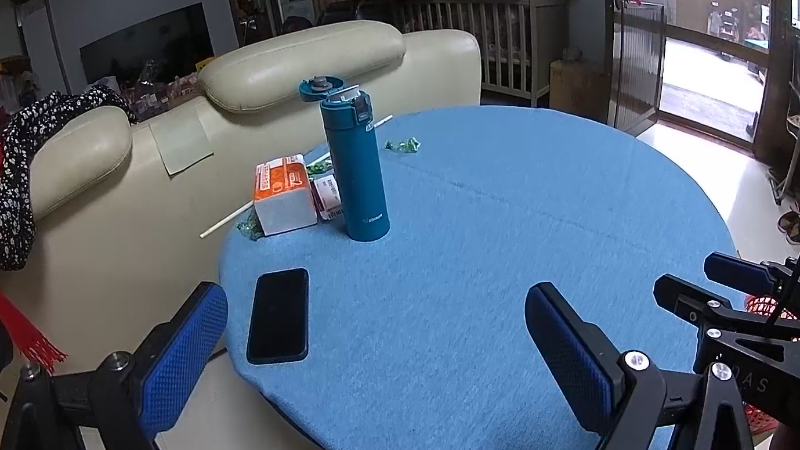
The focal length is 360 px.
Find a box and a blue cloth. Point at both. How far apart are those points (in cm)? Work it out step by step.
Box: at (282, 197), depth ~ 51.9 cm
Blue cloth: at (424, 383), depth ~ 30.4 cm
Gap in the image plane ~ 25.3 cm
Depth gap = 51.9 - 30.4 = 21.5 cm
Distance = sqrt(gap in the image plane**2 + depth gap**2) = sqrt(25.3**2 + 21.5**2) = 33.2 cm
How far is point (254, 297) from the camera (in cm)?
43.3
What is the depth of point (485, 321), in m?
0.356
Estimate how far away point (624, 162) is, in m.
0.576
